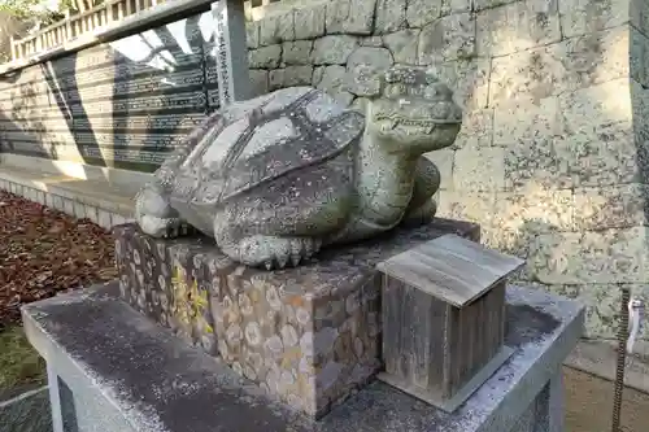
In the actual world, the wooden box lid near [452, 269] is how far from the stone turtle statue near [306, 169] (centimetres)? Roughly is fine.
48
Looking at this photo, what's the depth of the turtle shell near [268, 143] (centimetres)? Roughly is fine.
185
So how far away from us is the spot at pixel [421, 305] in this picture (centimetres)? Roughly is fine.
170
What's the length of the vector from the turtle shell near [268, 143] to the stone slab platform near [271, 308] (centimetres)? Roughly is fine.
47
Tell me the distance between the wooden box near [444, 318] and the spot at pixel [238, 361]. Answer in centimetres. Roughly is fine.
63
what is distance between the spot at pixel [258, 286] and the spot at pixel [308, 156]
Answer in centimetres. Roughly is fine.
38
